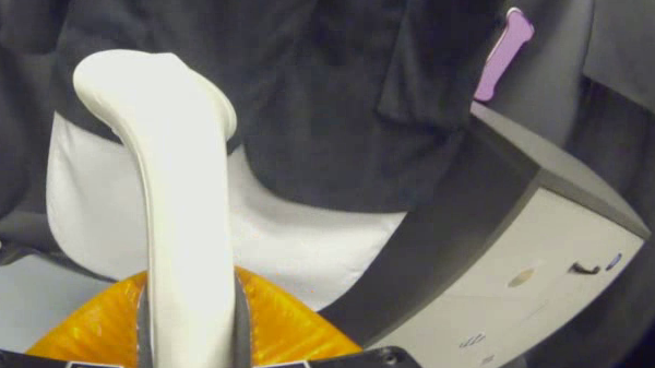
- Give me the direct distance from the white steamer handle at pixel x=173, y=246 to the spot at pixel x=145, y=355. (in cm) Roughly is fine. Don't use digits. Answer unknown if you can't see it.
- four centimetres
